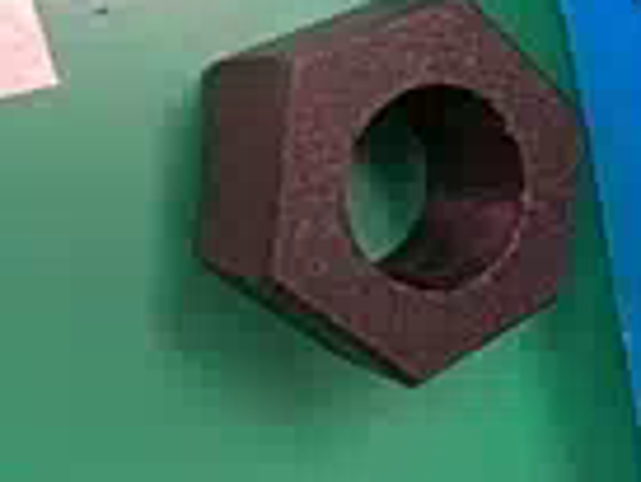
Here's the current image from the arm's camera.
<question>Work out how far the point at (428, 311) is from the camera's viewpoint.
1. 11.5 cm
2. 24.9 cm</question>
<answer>2.</answer>
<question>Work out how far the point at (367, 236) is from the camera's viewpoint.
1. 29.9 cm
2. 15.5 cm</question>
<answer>1.</answer>
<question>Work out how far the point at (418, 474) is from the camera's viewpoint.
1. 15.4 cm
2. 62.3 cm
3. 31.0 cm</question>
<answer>3.</answer>
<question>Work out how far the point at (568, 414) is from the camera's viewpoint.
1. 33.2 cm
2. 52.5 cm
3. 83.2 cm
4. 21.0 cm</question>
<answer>1.</answer>
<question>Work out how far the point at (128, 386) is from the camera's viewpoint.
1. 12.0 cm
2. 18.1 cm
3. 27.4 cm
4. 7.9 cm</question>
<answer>3.</answer>
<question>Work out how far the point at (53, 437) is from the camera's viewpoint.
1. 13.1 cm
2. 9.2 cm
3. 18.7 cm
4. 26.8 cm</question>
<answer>4.</answer>
